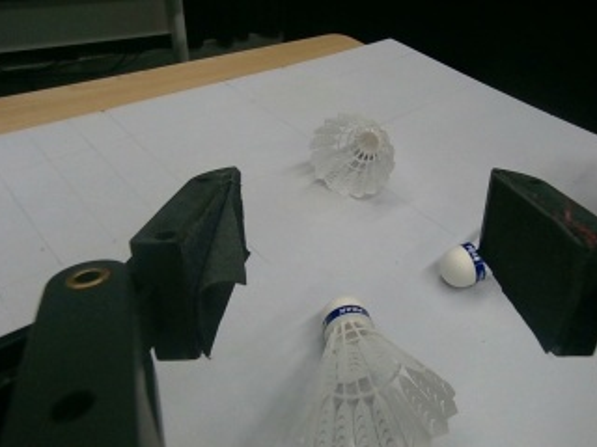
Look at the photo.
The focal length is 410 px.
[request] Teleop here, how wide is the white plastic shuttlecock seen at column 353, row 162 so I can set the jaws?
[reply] 6.0 centimeters
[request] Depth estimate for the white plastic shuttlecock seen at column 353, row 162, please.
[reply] 31.1 centimeters
